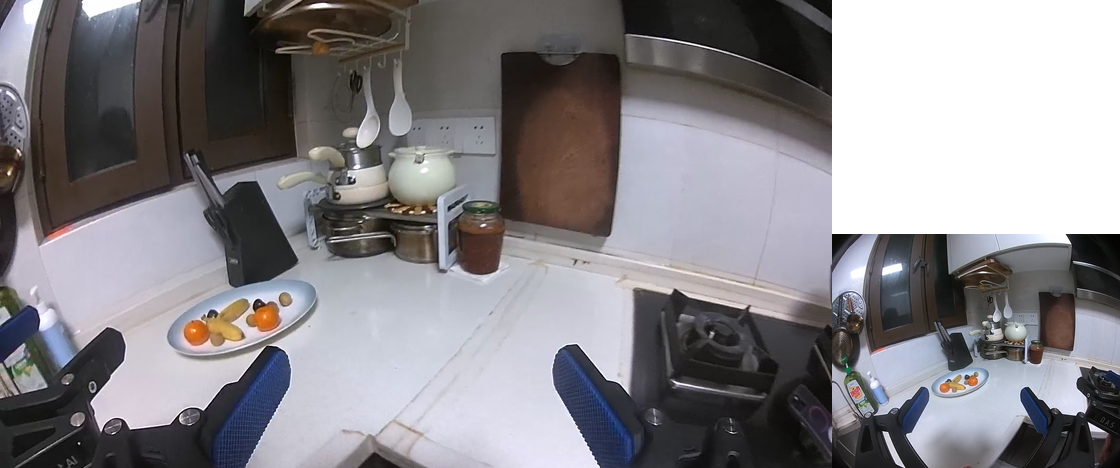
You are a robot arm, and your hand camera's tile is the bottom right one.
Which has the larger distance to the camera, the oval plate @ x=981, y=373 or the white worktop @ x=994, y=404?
the oval plate
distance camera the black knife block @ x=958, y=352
approx. 66.6 centimeters
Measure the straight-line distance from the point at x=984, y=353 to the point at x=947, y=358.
approx. 25.9 centimeters
